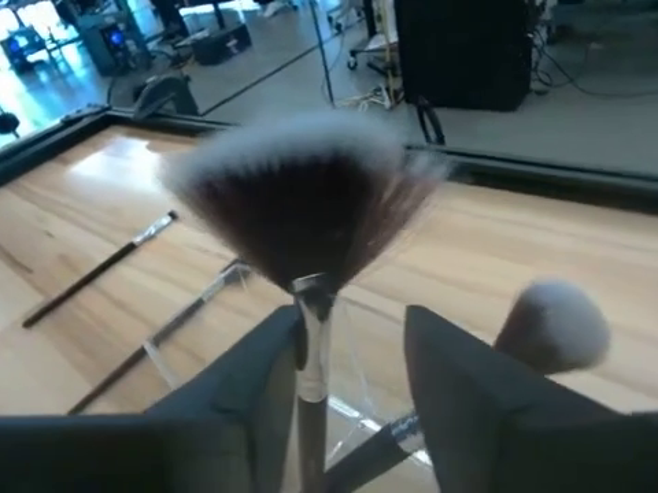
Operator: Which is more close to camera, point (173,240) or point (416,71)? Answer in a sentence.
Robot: The nearer to the camera, of point (173,240) and point (416,71), is point (173,240).
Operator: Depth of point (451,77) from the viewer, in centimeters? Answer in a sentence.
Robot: The estimated depth of point (451,77) from the camera is 217 cm.
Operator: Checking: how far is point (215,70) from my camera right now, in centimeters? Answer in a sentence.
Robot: Point (215,70) sits 371 cm from the camera.
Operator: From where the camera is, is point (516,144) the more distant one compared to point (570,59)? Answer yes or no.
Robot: No.
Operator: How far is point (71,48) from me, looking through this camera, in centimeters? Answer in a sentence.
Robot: The distance from the camera to point (71,48) is 382 cm.
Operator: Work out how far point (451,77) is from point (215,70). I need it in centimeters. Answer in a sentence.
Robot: distance from point (451,77) to point (215,70) is roughly 228 cm
